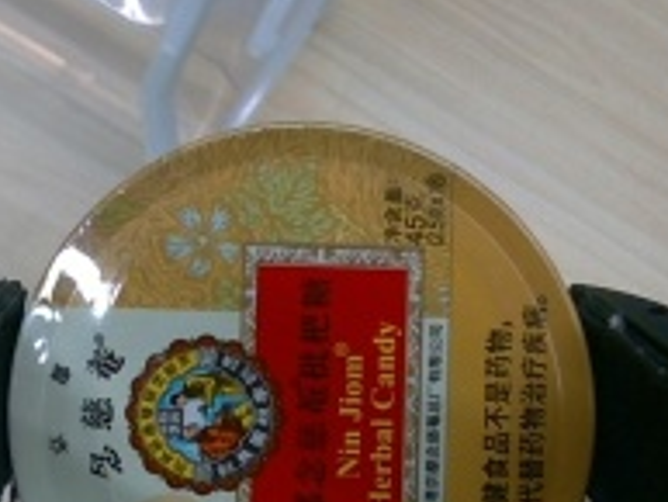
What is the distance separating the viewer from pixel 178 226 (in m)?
0.07

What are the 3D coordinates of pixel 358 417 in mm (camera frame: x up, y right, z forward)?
(-17, 2, 76)

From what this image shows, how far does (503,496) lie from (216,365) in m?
0.03

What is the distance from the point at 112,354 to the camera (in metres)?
0.07

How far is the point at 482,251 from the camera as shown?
3.18 inches

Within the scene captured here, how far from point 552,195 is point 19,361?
0.27m

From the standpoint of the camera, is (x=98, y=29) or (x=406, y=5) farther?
(x=406, y=5)

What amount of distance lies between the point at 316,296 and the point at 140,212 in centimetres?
2.0

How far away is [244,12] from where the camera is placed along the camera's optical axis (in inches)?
11.67

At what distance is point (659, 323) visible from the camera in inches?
3.42

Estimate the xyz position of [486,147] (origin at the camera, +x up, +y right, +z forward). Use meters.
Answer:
(0.040, 0.058, 0.306)

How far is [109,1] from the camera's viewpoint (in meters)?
0.28

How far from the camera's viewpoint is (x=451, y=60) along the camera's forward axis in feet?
1.02

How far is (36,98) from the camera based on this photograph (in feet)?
0.87

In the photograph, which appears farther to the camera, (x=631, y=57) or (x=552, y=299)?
(x=631, y=57)

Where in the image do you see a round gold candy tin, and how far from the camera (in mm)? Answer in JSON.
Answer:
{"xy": [299, 417], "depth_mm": 75}

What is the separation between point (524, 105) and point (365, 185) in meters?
0.25

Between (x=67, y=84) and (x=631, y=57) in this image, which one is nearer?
(x=67, y=84)
